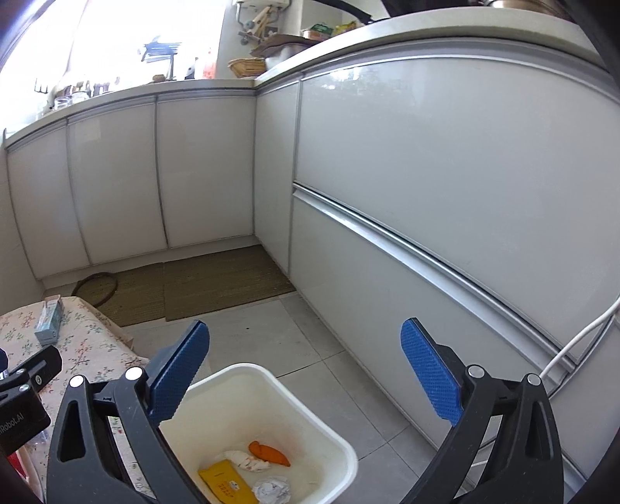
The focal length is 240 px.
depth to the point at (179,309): 72.7 cm
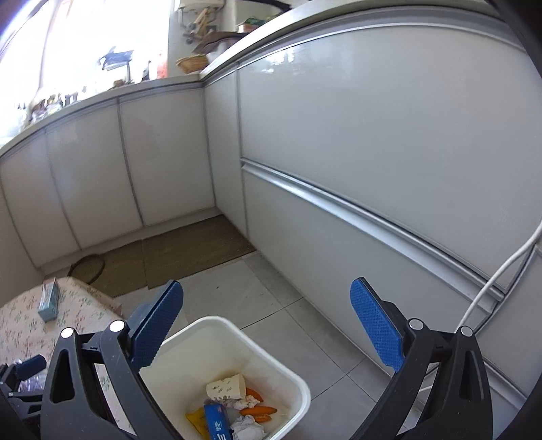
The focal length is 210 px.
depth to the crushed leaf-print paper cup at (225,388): 33.7 cm
